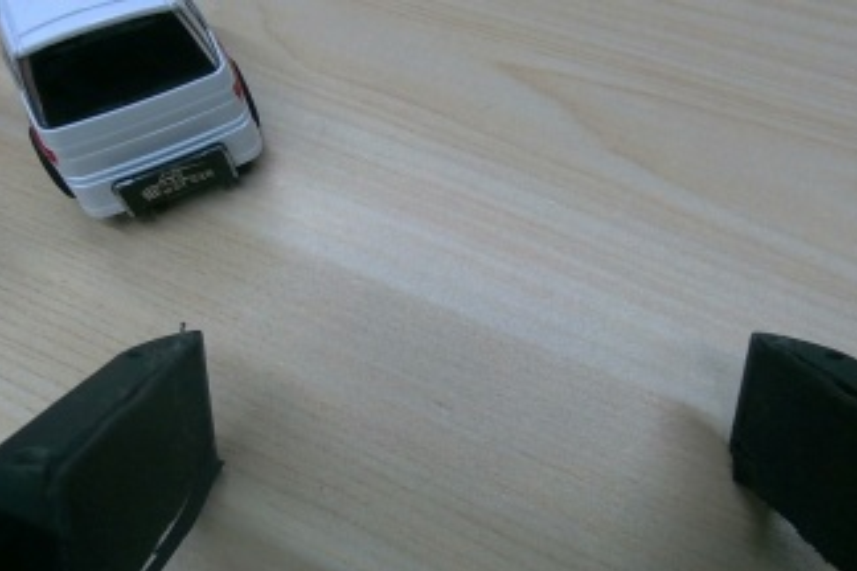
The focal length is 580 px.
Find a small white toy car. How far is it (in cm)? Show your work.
Position in the image: (138, 99)
Edges: (30, 119), (226, 56)
Size in pixels = sqrt((226 - 30)**2 + (119 - 56)**2) = 206 px
True size ~ 3.6 cm
Depth = focal length * true size / size in pixels = 580 * 3.6 / 206 = 10.1 cm
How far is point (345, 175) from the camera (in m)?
0.127
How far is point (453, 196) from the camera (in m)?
0.124
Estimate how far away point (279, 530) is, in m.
0.092
